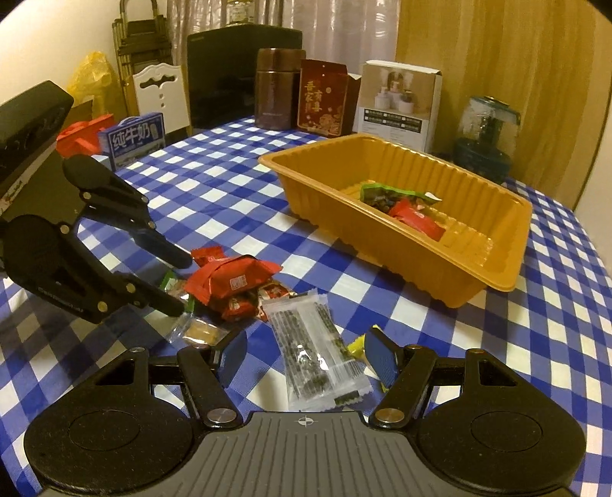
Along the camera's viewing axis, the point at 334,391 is 152 millimeters out.
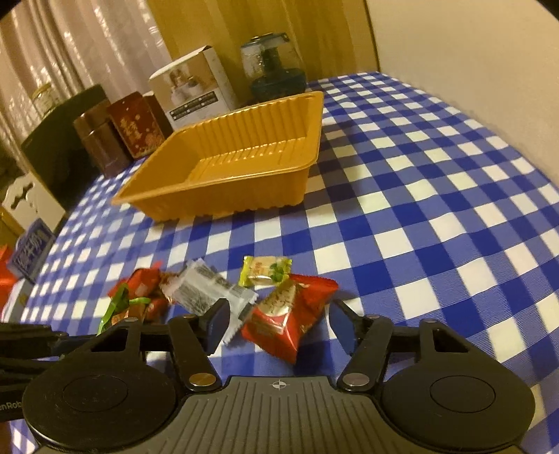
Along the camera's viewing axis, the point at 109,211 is 435 millimeters out.
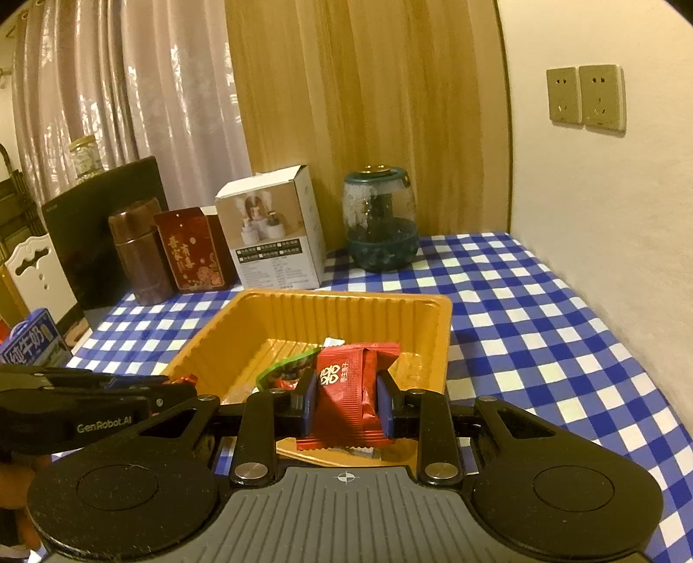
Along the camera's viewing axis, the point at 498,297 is 435 millimeters out.
